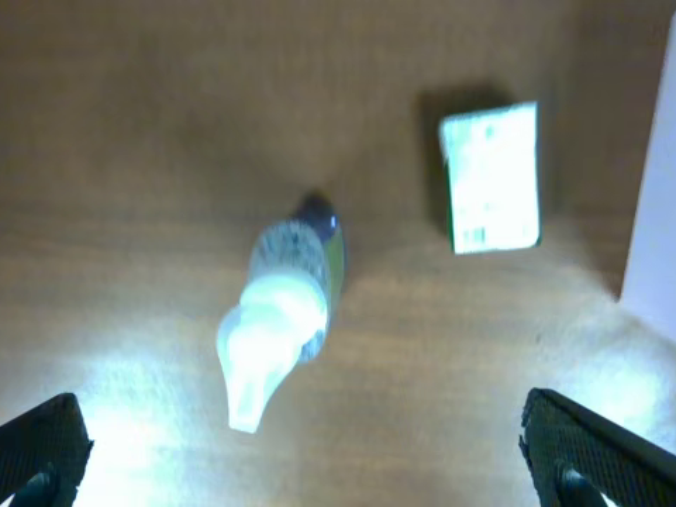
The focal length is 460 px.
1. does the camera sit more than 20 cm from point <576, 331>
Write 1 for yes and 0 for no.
1
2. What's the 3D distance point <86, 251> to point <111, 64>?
Around 15.1 cm.
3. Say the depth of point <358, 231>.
Around 33.9 cm.
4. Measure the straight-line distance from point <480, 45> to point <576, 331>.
Around 21.0 cm.
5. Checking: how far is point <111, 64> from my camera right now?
Around 33.3 cm.
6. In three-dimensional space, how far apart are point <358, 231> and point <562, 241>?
Around 14.1 cm.
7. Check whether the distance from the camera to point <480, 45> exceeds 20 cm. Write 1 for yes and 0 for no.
1
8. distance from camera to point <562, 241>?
Around 32.5 cm.
